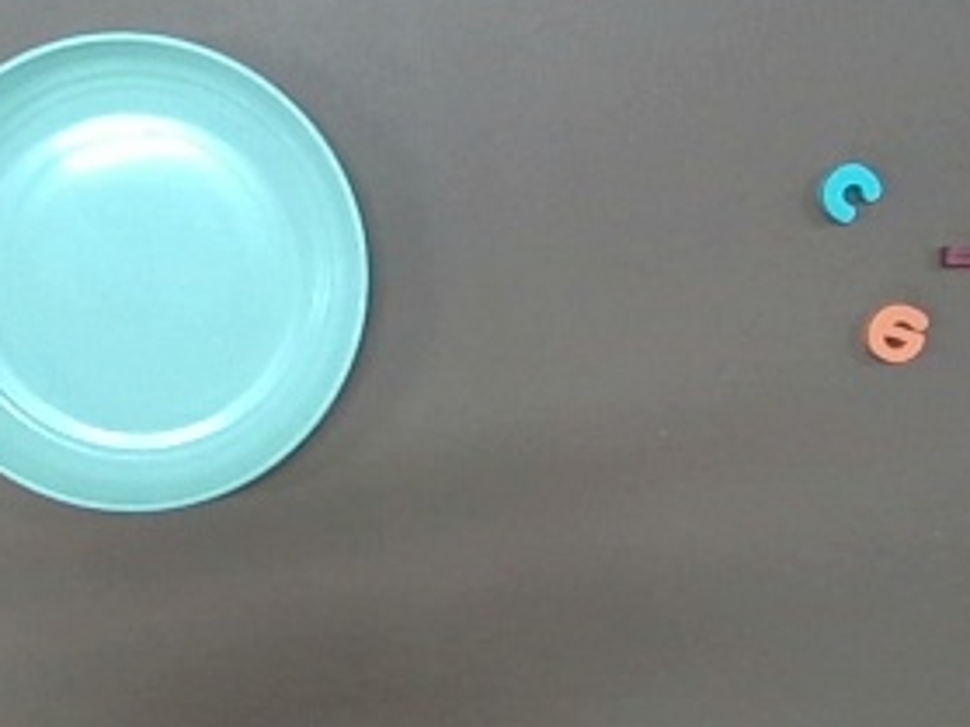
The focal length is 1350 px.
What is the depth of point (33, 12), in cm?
56.2
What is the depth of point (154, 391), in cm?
57.6
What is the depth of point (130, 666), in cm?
60.1
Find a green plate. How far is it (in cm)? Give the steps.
Pixel: (123, 234)
Opposite edges: (126, 36), (126, 509)
Apparent size = 509 - 36 = 473 px
Actual size ~ 19.5 cm
Depth = focal length * actual size / apparent size = 1350 * 19.5 / 473 = 55.7 cm
